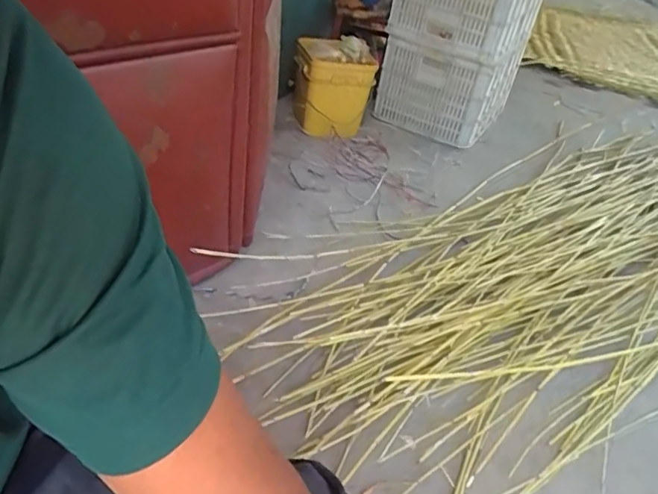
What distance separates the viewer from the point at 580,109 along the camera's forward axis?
2.60 meters

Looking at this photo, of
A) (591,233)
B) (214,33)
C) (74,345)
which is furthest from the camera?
(591,233)

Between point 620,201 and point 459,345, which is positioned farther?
point 620,201

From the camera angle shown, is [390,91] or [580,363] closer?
[580,363]

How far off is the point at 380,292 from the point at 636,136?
1607 millimetres

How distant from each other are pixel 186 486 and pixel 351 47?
176.8cm

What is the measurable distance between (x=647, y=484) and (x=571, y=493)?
167mm

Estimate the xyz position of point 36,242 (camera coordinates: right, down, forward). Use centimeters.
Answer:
(-11.3, -0.2, 20.7)

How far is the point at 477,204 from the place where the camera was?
1612mm

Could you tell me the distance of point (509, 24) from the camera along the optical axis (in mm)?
1760

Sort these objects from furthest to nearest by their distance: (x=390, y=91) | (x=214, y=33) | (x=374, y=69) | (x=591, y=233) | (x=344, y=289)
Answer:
(x=390, y=91), (x=374, y=69), (x=591, y=233), (x=344, y=289), (x=214, y=33)

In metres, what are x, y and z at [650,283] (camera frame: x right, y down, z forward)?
(0.815, 0.092, 1.359)

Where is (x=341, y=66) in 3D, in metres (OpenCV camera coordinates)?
(0.040, -0.592, 1.760)

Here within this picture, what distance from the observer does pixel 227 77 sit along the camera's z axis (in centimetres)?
95.9

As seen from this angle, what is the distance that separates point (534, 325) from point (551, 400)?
165mm

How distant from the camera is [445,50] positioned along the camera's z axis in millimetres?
1875

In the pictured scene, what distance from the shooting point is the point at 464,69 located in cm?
184.0

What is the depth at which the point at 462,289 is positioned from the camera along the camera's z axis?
121.9cm

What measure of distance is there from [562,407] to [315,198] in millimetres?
867

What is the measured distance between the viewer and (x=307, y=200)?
1.57 metres

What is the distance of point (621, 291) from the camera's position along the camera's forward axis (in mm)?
1299

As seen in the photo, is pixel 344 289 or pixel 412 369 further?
pixel 344 289

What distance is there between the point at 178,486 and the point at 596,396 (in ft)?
3.36
